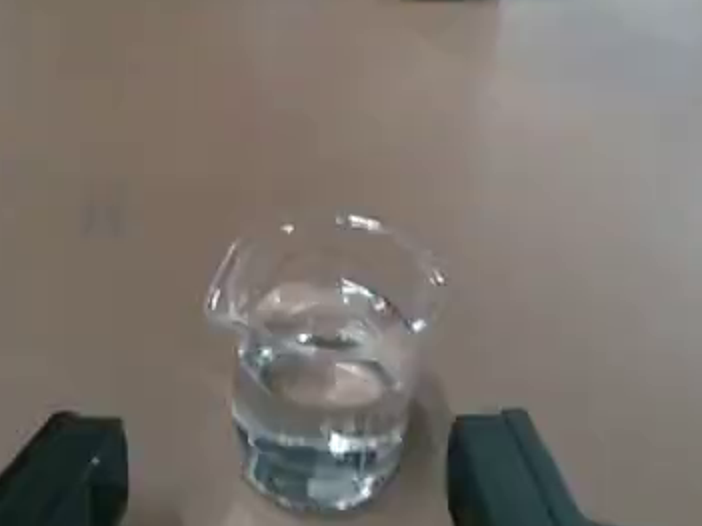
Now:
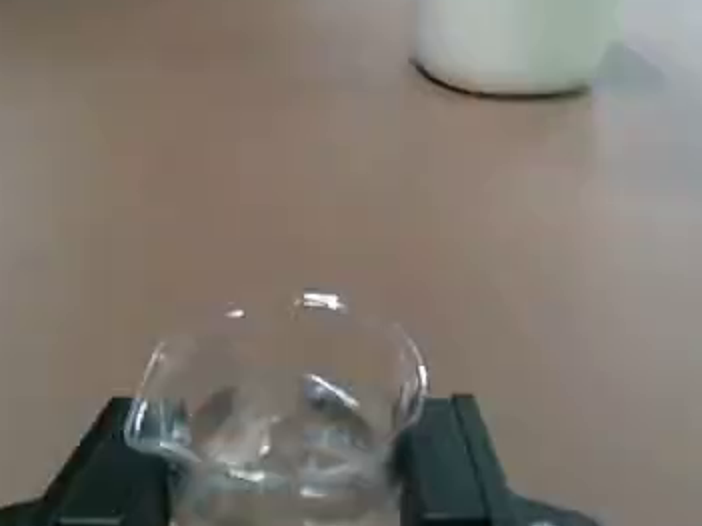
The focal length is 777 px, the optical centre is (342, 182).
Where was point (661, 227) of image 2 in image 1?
[545, 115]
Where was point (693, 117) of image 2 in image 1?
[591, 20]
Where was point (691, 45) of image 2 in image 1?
out of view
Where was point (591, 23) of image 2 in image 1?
out of view
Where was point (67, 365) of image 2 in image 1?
out of view
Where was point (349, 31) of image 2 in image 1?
out of view
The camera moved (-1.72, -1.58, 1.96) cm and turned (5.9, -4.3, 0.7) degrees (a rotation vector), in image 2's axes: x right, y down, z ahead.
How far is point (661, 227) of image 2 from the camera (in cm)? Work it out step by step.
In image 1: (545, 115)
Lens distortion: small
Without the rotation = (545, 115) rotated by (-5.9, 4.3, -0.7) degrees = (607, 192)
Shift in x = 607 − 661 = -54 px
Pixels from centre = 607 − 342 = 265 px
Depth = (focal length × move right − pixels from centre × move ahead) / shift = (777 × (-1.72) − 265 × 1.96) / (-54) = (-1336.44 − 519.4) / (-54) = -1855.84 / (-54) = 34.4 cm
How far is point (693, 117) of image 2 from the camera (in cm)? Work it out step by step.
In image 1: (591, 20)
Lens distortion: small
Without the rotation = (591, 20) rotated by (-5.9, 4.3, -0.7) degrees = (651, 95)
Shift in x = 651 − 693 = -42 px
Pixels from centre = 651 − 342 = 309 px
Depth = (focal length × move right − pixels from centre × move ahead) / shift = (777 × (-1.72) − 309 × 1.96) / (-42) = (-1336.44 − 605.64) / (-42) = -1942.08 / (-42) = 46.2 cm
